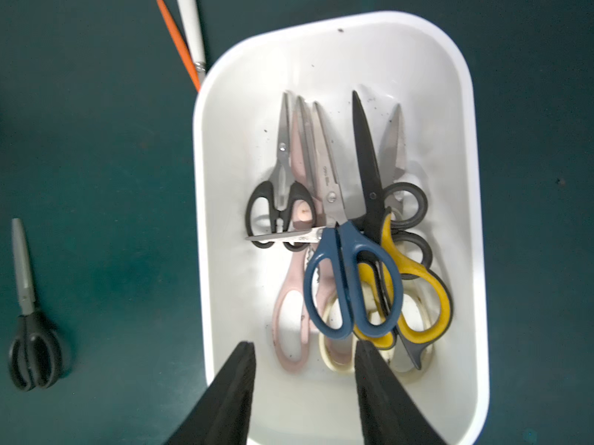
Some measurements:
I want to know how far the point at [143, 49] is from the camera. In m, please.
Roughly 0.247 metres from the viewpoint.

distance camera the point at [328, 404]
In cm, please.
Roughly 19.1 centimetres.

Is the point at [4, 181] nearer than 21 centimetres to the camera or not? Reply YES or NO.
NO

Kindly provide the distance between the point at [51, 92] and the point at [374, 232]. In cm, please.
Around 36.1 centimetres, point to point.

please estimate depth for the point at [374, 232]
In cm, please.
Looks like 17.9 centimetres.

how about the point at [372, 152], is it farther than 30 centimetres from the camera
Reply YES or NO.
NO

